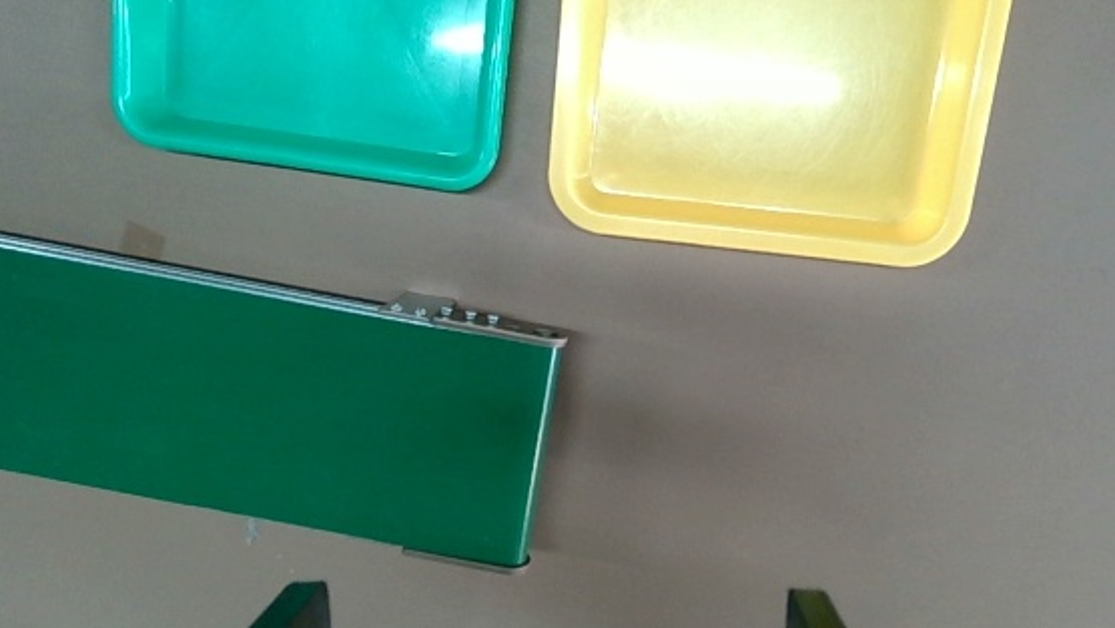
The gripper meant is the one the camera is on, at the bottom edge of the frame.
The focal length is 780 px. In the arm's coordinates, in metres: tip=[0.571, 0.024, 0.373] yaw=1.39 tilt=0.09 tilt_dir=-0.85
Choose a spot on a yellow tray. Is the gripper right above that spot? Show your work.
Yellow tray: at (787, 5)
Spot straight below the gripper: (624, 310)
Gap right in the image ≈ 0.104 m
Gap up in the image ≈ 0.196 m
Image right, in the arm's axes = (cos(yaw), sin(yaw)) = (cos(1.39), sin(1.39)) = (0.180, 0.984)
Image up, in the arm's axes = (-sin(yaw), cos(yaw)) = (-0.984, 0.180)
Move = gap right * image right + gap up * image up = 0.104 * (0.180, 0.984) + 0.196 * (-0.984, 0.180) = (-0.174, 0.138) m
Target = tip + move = (0.571, 0.024) + (-0.174, 0.138) = (0.397, 0.162) m
Distance to move = sqrt((-0.174)^2 + 0.138^2) = 0.222 m
Lined up (within 0.02 m)? 0.222 >= 0.02, so no
